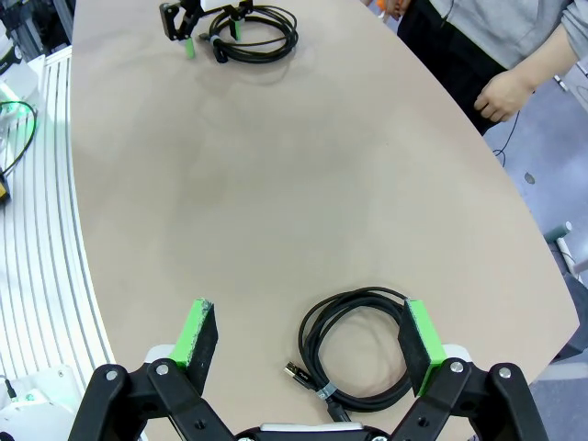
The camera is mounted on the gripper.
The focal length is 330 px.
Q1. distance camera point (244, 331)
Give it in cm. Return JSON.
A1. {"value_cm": 33}

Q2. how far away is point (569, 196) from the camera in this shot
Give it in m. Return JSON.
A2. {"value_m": 1.61}

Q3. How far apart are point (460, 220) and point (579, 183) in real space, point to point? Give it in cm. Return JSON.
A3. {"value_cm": 218}

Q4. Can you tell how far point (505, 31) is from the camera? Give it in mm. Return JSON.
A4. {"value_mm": 478}

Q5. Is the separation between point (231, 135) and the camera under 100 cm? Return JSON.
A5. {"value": true}

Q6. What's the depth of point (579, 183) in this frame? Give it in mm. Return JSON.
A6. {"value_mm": 1671}

